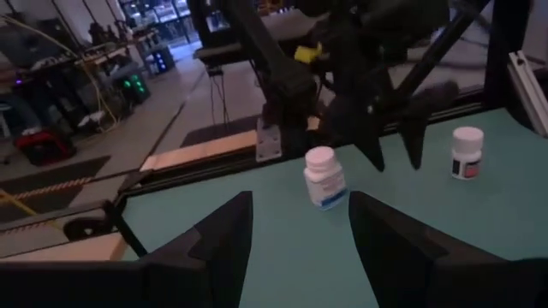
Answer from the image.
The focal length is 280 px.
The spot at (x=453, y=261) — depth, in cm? 5.6 cm.
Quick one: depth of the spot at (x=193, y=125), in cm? 261.2 cm.
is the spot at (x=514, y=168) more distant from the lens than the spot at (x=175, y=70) Nope.
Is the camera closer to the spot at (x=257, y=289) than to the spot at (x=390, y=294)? Nope.
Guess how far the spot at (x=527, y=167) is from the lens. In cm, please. 37.0 cm.
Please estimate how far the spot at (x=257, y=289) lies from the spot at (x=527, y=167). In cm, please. 39.2 cm.
